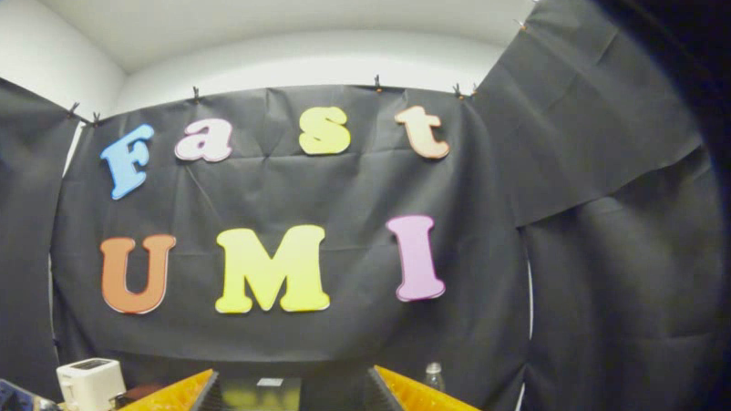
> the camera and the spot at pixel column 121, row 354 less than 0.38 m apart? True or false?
false
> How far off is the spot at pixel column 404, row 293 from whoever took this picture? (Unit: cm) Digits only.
87.8
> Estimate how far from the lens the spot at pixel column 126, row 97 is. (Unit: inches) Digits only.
56.2
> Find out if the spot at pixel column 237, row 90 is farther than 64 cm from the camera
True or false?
true
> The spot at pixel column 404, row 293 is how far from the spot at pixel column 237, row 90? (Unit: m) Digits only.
1.161
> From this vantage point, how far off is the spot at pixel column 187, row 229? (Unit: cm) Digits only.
83.3
